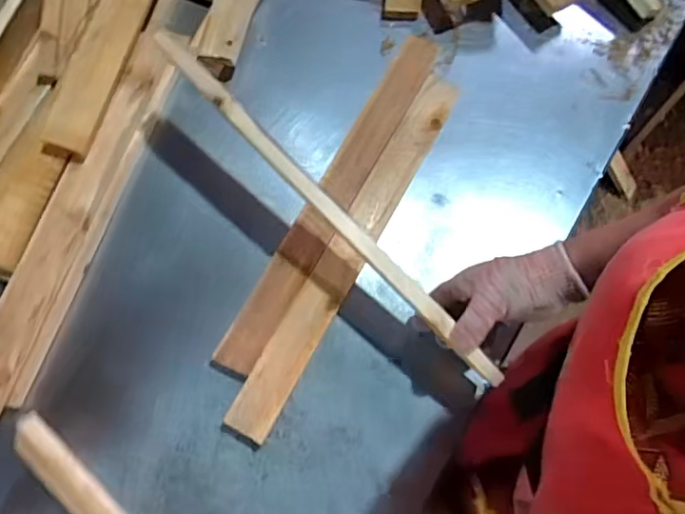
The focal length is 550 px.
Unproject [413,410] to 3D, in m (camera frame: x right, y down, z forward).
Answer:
(0.080, 0.173, 0.618)

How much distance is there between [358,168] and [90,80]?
0.35 metres

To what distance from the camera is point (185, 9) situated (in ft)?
2.62

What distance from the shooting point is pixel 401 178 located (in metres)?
0.70

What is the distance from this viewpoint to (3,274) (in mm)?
647

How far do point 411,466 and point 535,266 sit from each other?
0.845 ft

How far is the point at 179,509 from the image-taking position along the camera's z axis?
0.59 m

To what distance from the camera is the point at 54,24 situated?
717 mm

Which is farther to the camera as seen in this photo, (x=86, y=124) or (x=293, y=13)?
(x=293, y=13)

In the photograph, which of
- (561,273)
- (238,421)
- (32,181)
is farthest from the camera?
(32,181)

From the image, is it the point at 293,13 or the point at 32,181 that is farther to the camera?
the point at 293,13

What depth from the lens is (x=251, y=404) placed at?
59.9 centimetres

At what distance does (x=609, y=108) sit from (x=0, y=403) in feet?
2.78

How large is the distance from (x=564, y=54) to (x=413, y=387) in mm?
522

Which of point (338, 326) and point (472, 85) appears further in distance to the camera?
point (472, 85)

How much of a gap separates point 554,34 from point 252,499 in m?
0.73

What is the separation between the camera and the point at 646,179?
62.61 inches

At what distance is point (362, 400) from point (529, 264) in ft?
0.78

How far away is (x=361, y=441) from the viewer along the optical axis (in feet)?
1.97

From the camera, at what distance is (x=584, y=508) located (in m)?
0.27

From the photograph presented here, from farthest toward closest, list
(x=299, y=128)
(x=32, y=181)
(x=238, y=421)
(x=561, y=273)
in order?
(x=299, y=128) > (x=32, y=181) > (x=238, y=421) > (x=561, y=273)

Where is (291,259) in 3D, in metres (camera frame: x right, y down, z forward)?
(-0.061, 0.003, 0.655)

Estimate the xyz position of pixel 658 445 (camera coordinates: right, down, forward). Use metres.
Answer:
(0.149, 0.089, 0.258)
